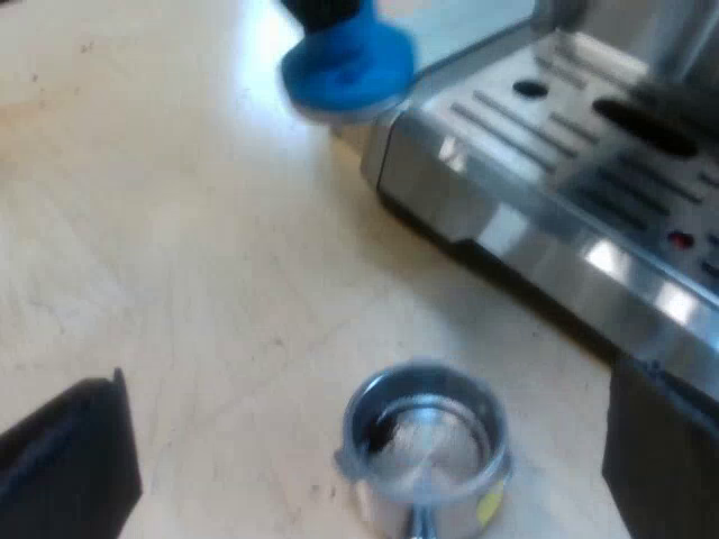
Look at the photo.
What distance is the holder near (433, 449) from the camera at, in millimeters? ~274 mm.
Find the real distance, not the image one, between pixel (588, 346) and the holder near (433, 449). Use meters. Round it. ~0.09 m.
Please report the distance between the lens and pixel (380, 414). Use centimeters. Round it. ~27 cm.
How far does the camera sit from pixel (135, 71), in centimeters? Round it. ~48 cm.
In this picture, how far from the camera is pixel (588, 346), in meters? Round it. ~0.32 m.
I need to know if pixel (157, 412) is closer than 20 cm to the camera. No.
